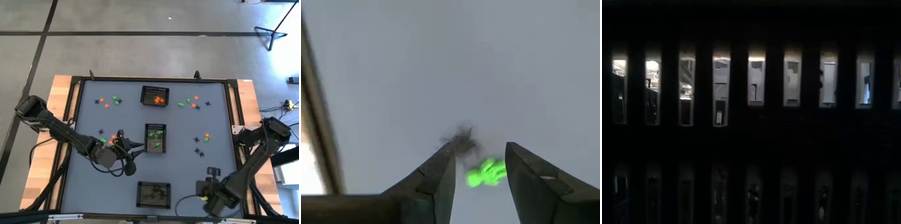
How far left or right of the fingertips is the black spider trinket at 462,138? Measure in mm. Reply in plain English.
Roughly 10 millimeters to the left for the black spider trinket at 462,138.
If I'm looking through this camera, how far away is the black spider trinket at 462,138? Measure in mm. Answer in a sentence.
The camera is 169 millimeters from the black spider trinket at 462,138.
